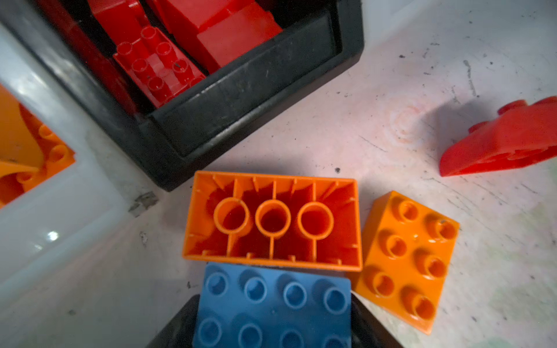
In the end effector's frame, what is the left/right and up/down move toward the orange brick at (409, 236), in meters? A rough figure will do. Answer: Move the gripper 0.06 m to the right and 0.03 m up.
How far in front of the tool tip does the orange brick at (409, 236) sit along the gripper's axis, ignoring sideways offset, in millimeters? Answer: 6 mm more.
